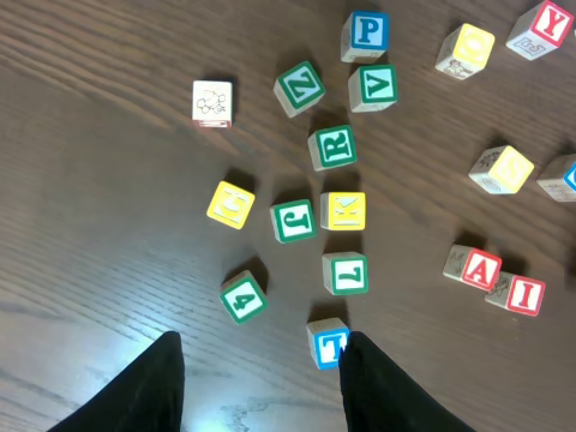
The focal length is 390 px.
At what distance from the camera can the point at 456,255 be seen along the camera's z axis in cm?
35.1

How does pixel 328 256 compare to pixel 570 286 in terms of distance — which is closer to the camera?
pixel 328 256

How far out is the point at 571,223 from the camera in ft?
1.24

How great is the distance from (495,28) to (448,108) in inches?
3.35

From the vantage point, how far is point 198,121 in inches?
12.89

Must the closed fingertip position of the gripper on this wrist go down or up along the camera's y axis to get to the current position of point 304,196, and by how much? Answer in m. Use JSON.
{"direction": "up", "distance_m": 0.051}

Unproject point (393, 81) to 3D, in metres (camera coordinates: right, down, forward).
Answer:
(0.083, -0.108, 0.319)

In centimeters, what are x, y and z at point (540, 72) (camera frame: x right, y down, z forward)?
(23.0, -13.1, 37.0)

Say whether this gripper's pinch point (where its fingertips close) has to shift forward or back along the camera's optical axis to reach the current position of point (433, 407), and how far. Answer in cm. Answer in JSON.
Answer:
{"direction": "back", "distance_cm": 3.2}

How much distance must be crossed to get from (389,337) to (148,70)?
31.5 centimetres

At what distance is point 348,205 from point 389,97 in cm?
9.3

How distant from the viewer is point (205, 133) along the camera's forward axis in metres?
0.33

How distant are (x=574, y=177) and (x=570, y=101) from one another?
8.2cm

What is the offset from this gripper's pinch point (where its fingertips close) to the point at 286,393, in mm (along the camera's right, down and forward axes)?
(6, 123, 251)

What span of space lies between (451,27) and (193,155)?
0.26 meters

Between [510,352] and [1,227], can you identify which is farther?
[510,352]

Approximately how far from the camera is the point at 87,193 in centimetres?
31.6

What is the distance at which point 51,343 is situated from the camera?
1.034 feet

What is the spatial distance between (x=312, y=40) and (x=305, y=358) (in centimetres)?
27.9

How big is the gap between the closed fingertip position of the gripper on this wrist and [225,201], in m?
0.22

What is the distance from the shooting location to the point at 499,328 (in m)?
0.37

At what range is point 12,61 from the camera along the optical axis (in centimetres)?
30.4

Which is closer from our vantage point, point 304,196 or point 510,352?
point 304,196

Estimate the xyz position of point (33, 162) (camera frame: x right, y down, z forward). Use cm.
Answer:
(-21.3, -4.5, 30.9)

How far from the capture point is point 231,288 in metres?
0.31
